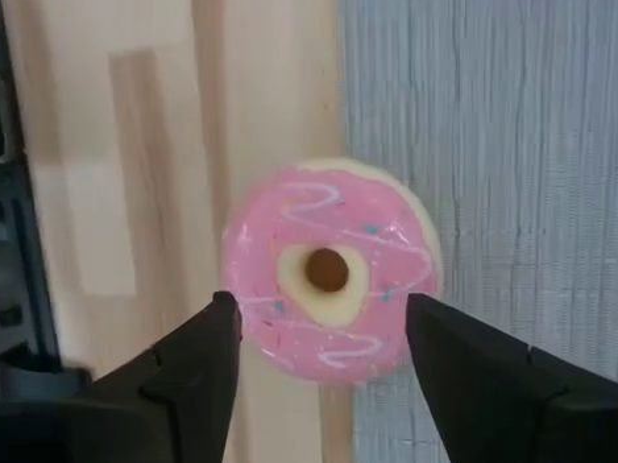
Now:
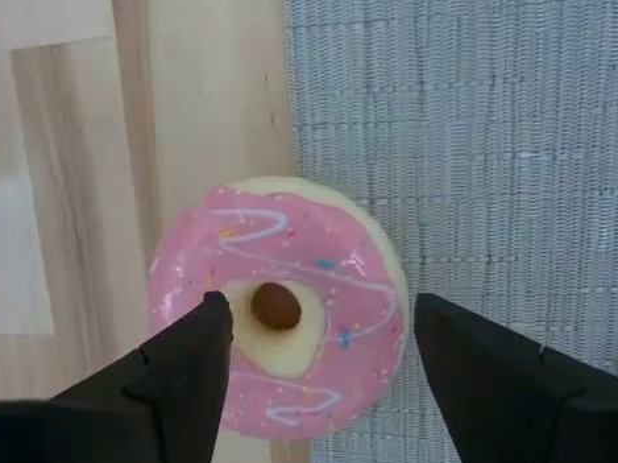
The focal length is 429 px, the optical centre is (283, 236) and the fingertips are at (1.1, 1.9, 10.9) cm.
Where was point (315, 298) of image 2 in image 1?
[361, 260]
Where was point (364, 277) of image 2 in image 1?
[404, 241]
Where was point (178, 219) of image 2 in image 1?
[246, 194]
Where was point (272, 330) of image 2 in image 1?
[323, 288]
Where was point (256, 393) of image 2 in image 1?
[310, 340]
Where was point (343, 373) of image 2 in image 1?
[384, 323]
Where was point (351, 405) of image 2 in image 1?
[391, 351]
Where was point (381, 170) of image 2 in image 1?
[422, 153]
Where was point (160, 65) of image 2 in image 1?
[231, 63]
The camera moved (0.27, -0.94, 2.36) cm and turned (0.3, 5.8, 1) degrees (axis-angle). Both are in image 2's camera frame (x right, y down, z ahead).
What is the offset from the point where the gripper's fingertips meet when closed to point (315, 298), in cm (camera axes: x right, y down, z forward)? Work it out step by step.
Match in image 1: (361, 260)
Lens distortion: small
With the camera's turn undone = (361, 260) rotated by (-0.3, -5.8, -1) degrees = (317, 261)
Parallax in y = 261 - 298 = -37 px
Pixels from centre = 261 - 236 = 25 px
Depth = (focal length * move down - pixels from centre * move ahead) / parallax = (429 * (-0.94) - 25 * 2.36) / (-37) = (-403.26 - 59) / (-37) = -462.26 / (-37) = 12.5 cm
Right of the camera = (x - centre x) * depth / focal length = (315 - 283) * 12.5 / 429 = 0.9 cm
Down from the camera = (y - centre y) * depth / focal length = (298 - 236) * 12.5 / 429 = 1.8 cm
From the fingertips = (right, down, depth) - fingertips = (0.9, 1.8, 12.5) - (1.1, 1.9, 10.9) = (-0.2, -0.1, 1.6) cm
Is that point where the fingertips would close? maybe
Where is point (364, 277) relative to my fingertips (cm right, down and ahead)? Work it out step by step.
Match in image 1: (404, 241)
Lens distortion: small
With the camera's turn undone = (404, 241) rotated by (-0.3, -5.8, -1) degrees = (358, 241)
Parallax in y = 241 - 277 = -36 px
Pixels from centre = 241 - 236 = 5 px
Depth = (focal length * move down - pixels from centre * move ahead) / parallax = (429 * (-0.94) - 5 * 2.36) / (-36) = (-403.26 - 11.8) / (-36) = -415.06 / (-36) = 11.5 cm
Right of the camera = (x - centre x) * depth / focal length = (364 - 283) * 11.5 / 429 = 2.2 cm
Down from the camera = (y - centre y) * depth / focal length = (277 - 236) * 11.5 / 429 = 1.1 cm
From the fingertips = (right, down, depth) - fingertips = (2.2, 1.1, 11.5) - (1.1, 1.9, 10.9) = (1.1, -0.8, 0.6) cm
Is that point where the fingertips would close? maybe
